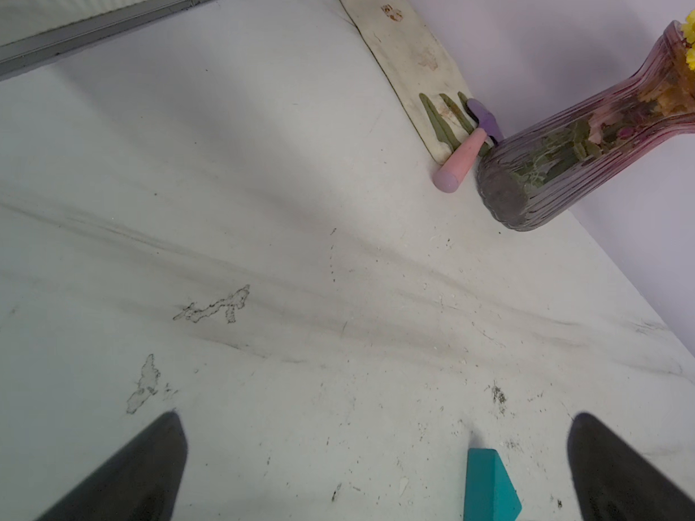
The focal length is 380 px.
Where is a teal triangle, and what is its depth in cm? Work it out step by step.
Location: (494, 508)
Opposite edges: (465, 499), (520, 503)
Size in pixels = √((520 - 465)² + (503 - 499)²) = 55 px
True size ≈ 3.9 cm
Distance from the camera = focal length × true size / size in pixels = 380 × 3.9 / 55 = 26.9 cm
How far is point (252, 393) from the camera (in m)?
0.235
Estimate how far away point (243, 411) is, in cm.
22.9
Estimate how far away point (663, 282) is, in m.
0.571
